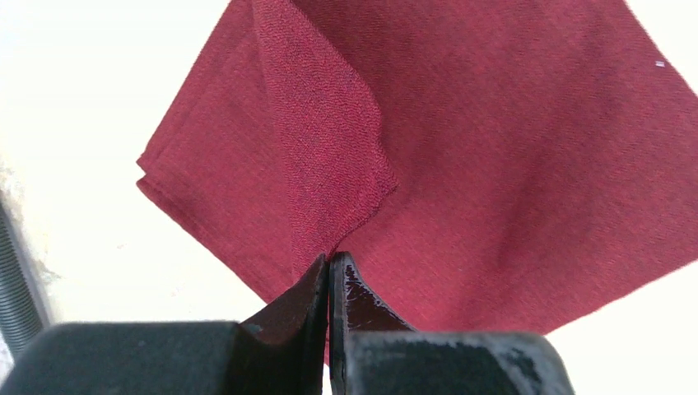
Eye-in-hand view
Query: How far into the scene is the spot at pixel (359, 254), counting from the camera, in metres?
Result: Approximately 0.219 m.
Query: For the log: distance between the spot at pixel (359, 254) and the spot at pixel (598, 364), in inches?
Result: Approximately 6.3 in.
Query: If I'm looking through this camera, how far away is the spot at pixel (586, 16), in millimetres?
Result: Approximately 147 mm.
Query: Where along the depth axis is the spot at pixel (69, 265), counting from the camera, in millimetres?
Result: Approximately 287 mm.
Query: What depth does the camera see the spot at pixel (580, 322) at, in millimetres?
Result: Approximately 207 mm.
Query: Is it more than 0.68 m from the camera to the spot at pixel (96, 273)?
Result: No.
